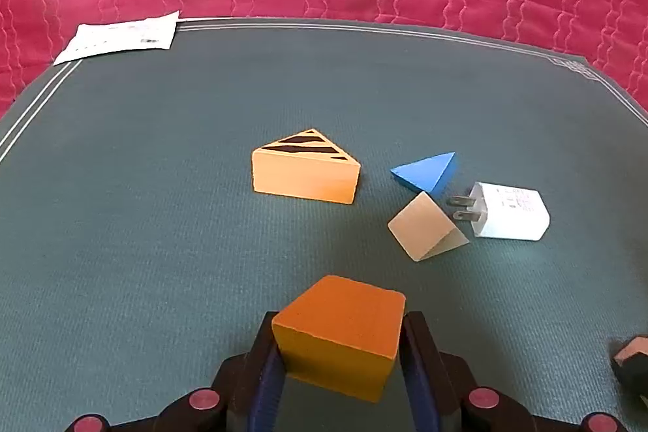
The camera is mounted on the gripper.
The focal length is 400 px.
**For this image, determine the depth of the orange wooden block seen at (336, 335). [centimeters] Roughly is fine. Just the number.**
10

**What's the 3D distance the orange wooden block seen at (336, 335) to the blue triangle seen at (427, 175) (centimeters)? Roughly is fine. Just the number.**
14

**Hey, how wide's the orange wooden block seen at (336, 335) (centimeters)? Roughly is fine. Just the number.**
3

